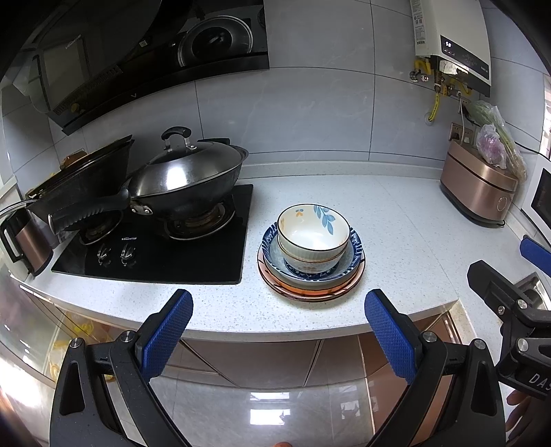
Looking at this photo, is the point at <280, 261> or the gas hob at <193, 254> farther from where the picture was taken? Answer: gas hob at <193, 254>
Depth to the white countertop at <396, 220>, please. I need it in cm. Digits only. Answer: 56.8
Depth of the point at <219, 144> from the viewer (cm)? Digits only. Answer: 51.0
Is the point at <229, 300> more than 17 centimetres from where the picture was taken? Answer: Yes.
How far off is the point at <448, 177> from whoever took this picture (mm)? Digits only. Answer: 631
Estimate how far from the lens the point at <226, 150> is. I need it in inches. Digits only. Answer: 19.5
